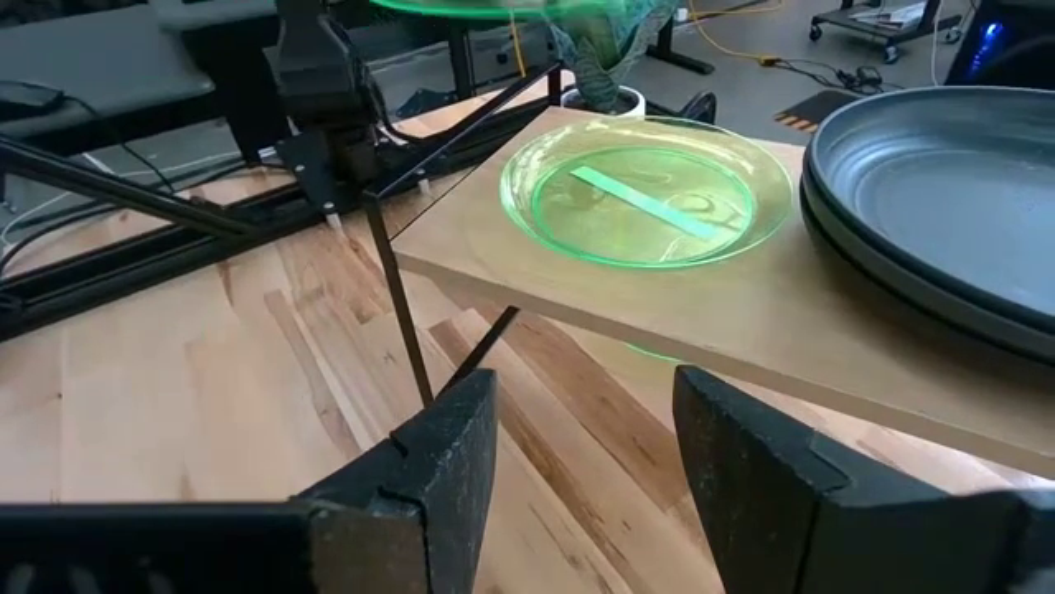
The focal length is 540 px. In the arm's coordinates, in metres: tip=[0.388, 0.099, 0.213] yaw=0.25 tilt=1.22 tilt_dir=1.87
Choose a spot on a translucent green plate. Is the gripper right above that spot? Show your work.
Translucent green plate: pixel (638, 192)
Where the gripper would land: below the picture
Error right in the picture ≈ 0.038 m
Error up in the picture ≈ 0.201 m
Picture right, in the arm's axes = (cos(yaw), sin(yaw)) = (cos(0.25), sin(0.25)) = (0.969, 0.247)
Picture up, in the arm's axes = (-sin(yaw), cos(yaw)) = (-0.247, 0.969)
Move = error right * picture right + error up * picture up = 0.038 * (0.969, 0.247) + 0.201 * (-0.247, 0.969) = (-0.013, 0.204) m
Goal = tip + move = (0.388, 0.099) + (-0.013, 0.204) = (0.375, 0.303) m
Distance to move = sqrt((-0.013)^2 + 0.204^2) = 0.204 m
Lined up (within 0.02 m)? 0.204 >= 0.02, so no
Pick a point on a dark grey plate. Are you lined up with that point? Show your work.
Dark grey plate: pixel (928, 157)
Where the gripper would land: below the picture
Error right in the picture ≈ 0.182 m
Error up in the picture ≈ 0.182 m
Picture right, in the arm's axes = (cos(yaw), sin(yaw)) = (cos(0.25), sin(0.25)) = (0.969, 0.247)
Picture up, in the arm's axes = (-sin(yaw), cos(yaw)) = (-0.247, 0.969)
Move = error right * picture right + error up * picture up = 0.182 * (0.969, 0.247) + 0.182 * (-0.247, 0.969) = (0.131, 0.221) m
Goal = tip + move = (0.388, 0.099) + (0.131, 0.221) = (0.519, 0.320) m
Distance to move = sqrt(0.131^2 + 0.221^2) = 0.257 m
Lined up (within 0.02 m)? 0.257 >= 0.02, so no
